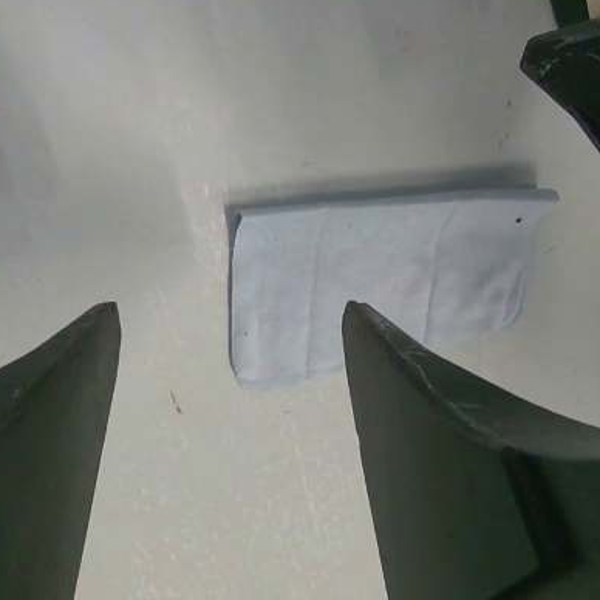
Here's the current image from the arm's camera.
Q1. left shift needed to align gripper with the cloth located at <438, 260>?
A1. No.

Q2. How far does the arm still need to advance before the fingertips are even with the cloth located at <438, 260> in inches?
A2. 2.3 inches.

